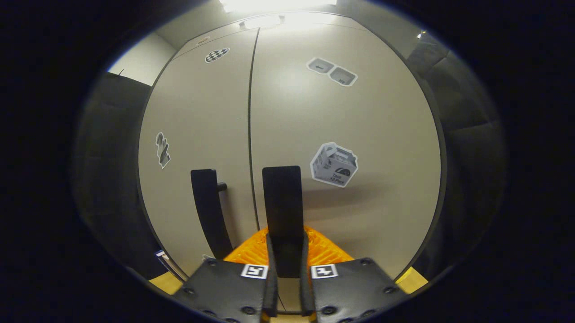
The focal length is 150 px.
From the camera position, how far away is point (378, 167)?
13.2 cm

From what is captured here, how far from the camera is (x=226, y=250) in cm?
11.2

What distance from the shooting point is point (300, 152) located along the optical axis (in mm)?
142

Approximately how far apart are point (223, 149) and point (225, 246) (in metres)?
0.119

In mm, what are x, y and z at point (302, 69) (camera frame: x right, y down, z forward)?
(17, -134, 143)

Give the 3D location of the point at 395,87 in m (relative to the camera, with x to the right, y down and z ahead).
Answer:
(0.143, -0.118, 0.128)

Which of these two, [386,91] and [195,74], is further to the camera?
[195,74]

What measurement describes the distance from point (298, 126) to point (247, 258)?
138 millimetres

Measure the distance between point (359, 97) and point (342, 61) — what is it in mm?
72

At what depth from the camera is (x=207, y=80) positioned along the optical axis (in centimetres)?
15.6

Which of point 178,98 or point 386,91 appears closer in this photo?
point 386,91

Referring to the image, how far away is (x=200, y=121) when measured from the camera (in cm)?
15.5

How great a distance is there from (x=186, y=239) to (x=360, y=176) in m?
0.270

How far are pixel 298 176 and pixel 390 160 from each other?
0.109 meters

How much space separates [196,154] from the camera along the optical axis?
15.5 centimetres

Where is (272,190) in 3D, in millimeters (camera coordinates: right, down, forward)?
(-12, 21, 104)

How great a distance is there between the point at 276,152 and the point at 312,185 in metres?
0.052

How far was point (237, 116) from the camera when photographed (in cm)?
15.0

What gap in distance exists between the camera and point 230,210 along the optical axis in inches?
5.92

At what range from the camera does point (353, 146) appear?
0.446ft
